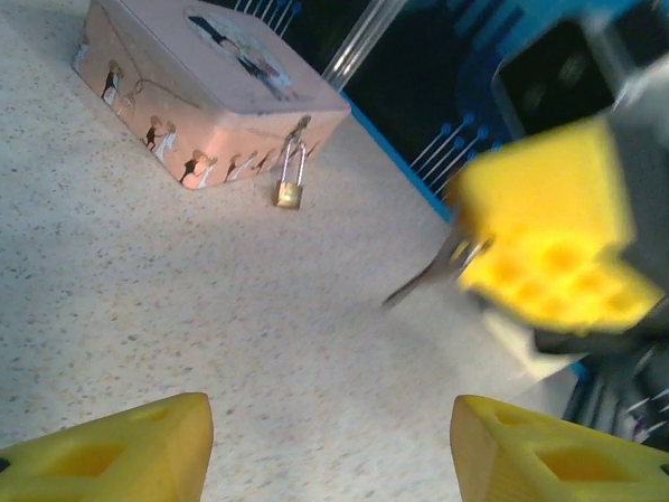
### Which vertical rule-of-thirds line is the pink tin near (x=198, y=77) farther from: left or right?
right

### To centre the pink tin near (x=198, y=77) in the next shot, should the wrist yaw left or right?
left

